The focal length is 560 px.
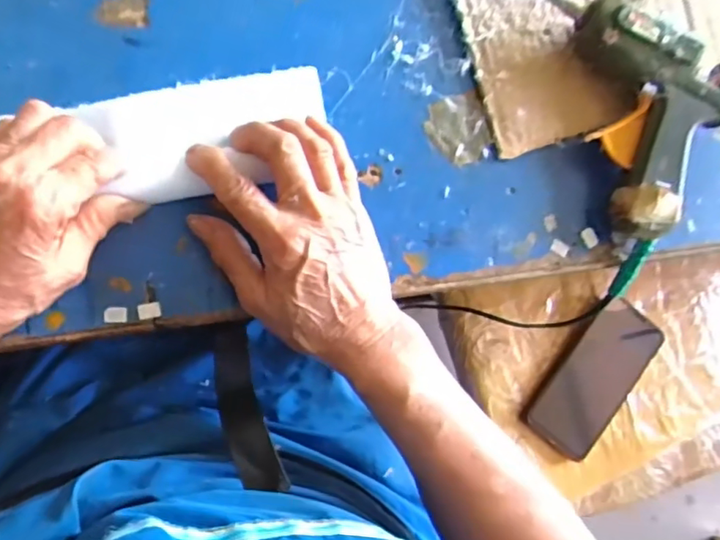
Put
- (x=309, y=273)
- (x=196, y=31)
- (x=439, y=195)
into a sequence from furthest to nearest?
(x=439, y=195)
(x=196, y=31)
(x=309, y=273)

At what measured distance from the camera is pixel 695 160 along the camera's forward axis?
1.402 feet

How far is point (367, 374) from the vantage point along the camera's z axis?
11.87 inches

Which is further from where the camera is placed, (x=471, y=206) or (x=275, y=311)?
(x=471, y=206)

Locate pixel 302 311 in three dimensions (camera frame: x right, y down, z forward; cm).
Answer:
(-3.1, 2.2, 29.1)

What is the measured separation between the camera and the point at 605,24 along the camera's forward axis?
37.1cm

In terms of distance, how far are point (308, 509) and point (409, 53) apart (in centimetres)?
27.1

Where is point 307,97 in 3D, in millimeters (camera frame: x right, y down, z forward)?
(-33, -97, 335)

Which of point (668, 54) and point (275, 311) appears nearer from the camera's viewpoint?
point (275, 311)

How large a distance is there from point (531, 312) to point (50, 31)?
0.514m

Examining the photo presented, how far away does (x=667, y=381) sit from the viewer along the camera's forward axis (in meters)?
0.663

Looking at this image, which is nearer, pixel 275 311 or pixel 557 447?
pixel 275 311

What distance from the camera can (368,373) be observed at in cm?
30.1

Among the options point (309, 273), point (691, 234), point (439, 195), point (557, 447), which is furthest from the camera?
point (557, 447)

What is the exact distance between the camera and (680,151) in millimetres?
388

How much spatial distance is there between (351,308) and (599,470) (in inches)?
17.96

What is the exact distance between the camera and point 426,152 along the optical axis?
363mm

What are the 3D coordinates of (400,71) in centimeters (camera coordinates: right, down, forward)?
(2.0, -11.7, 36.4)

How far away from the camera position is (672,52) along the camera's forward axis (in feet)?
1.231

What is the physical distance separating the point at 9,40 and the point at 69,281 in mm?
141

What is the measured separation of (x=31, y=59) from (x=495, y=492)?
1.133ft

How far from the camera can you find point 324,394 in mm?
384

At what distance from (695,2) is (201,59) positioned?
0.316 metres
